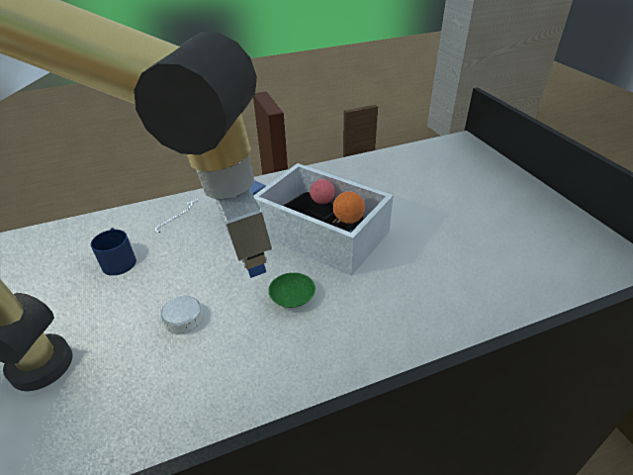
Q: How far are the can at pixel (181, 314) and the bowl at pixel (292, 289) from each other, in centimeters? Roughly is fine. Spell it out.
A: Twenty-five centimetres.
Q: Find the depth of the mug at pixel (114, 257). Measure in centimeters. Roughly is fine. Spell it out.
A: One hundred five centimetres.
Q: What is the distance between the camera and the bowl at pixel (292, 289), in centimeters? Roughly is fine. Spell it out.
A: One hundred three centimetres.
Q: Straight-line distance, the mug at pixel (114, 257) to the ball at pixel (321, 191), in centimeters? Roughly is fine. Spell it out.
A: Fifty-four centimetres.
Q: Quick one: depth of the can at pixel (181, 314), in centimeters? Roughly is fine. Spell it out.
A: Ninety-four centimetres.
